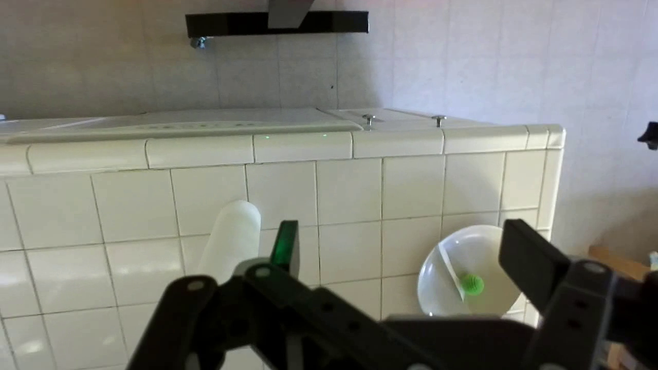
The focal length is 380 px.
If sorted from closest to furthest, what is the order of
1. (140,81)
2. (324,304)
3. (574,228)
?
(324,304), (140,81), (574,228)

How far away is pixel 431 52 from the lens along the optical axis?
60.40 inches

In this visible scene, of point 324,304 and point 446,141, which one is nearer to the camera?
point 324,304

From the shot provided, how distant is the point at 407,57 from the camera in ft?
4.999

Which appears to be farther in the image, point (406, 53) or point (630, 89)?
point (630, 89)

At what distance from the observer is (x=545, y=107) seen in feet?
5.485

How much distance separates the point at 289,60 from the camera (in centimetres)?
144.6

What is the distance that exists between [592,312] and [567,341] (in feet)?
0.056

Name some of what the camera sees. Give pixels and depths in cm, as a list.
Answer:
- roll (232,237): 49.1 cm

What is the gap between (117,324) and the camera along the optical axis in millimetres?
627

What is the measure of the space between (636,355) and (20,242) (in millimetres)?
717

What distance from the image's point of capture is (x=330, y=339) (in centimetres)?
8.2

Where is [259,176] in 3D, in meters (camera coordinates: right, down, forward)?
(-0.113, -0.018, 0.597)

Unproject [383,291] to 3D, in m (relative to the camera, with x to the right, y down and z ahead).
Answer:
(0.095, 0.189, 0.692)

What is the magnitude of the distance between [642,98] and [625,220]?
23.84 inches

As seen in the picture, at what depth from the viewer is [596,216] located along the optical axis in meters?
1.884

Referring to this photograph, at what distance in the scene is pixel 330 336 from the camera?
0.082 meters

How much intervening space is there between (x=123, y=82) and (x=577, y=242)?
7.130 ft
